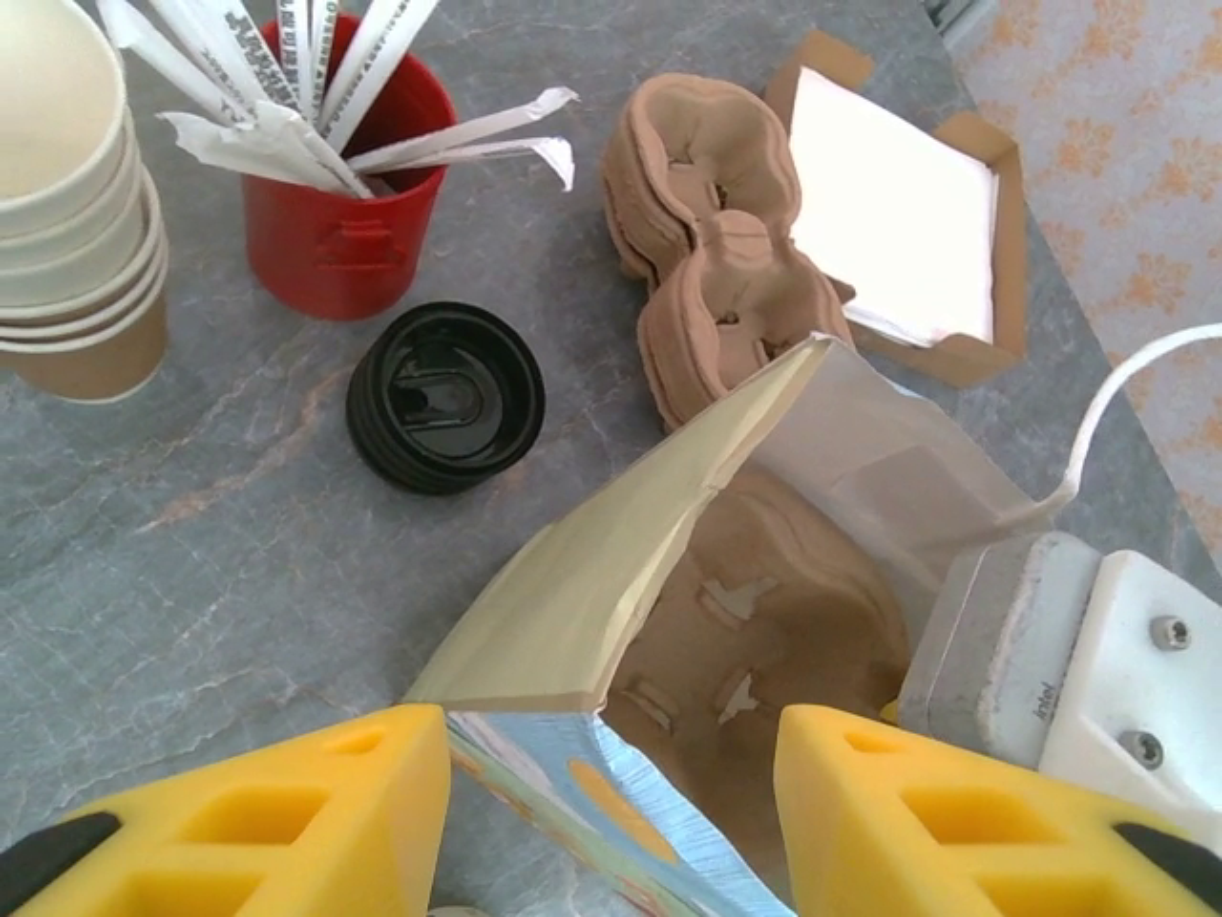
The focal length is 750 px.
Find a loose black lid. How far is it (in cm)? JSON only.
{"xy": [443, 396], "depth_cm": 37.7}
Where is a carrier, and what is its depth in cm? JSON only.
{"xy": [764, 612], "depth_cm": 25.3}
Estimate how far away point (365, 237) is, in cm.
33.4
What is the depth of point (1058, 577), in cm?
12.0
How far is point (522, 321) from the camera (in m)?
0.456
